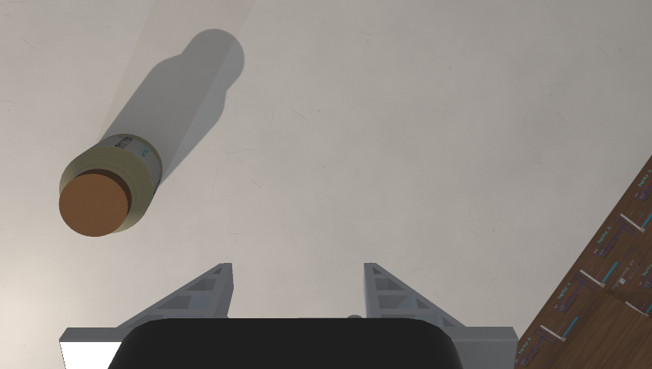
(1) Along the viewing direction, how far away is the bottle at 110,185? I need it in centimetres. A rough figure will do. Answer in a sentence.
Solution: It's about 26cm away.
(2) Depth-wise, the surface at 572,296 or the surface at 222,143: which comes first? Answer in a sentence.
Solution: The surface at 222,143 is in front.
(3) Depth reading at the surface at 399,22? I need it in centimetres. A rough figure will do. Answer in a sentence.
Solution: I'd estimate 36cm.
